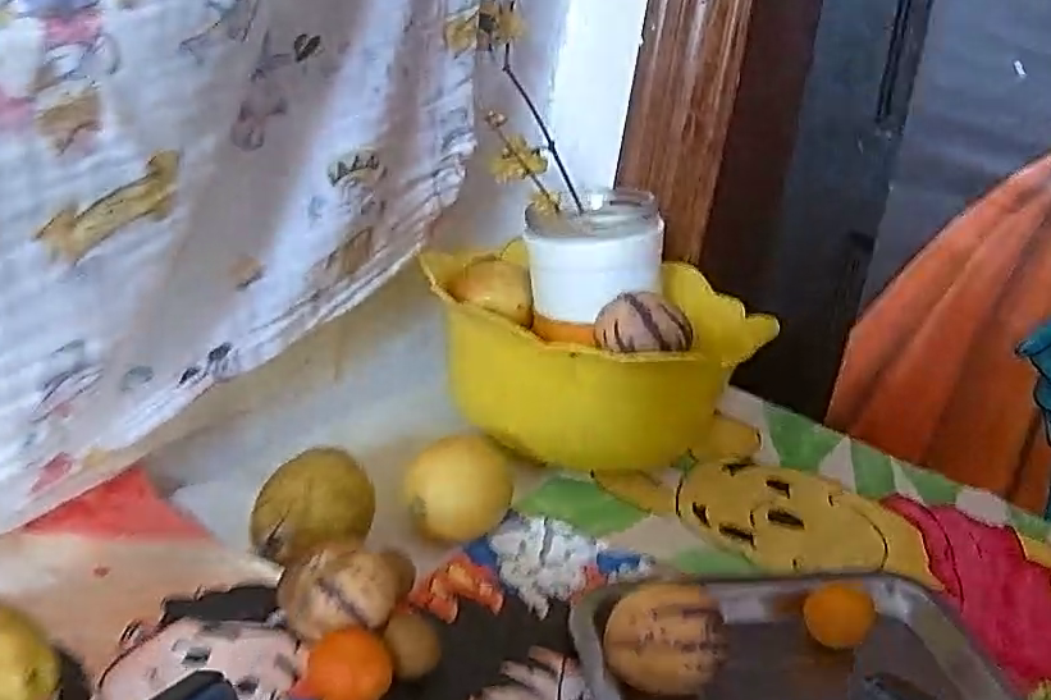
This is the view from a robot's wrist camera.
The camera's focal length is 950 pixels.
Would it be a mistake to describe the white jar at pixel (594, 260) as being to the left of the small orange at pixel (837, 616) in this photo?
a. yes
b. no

b

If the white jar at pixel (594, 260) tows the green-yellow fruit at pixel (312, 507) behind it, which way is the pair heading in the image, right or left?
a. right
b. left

a

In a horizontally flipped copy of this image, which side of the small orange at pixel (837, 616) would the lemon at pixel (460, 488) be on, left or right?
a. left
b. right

b

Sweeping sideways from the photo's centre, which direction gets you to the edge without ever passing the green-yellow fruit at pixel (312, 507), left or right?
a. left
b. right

b

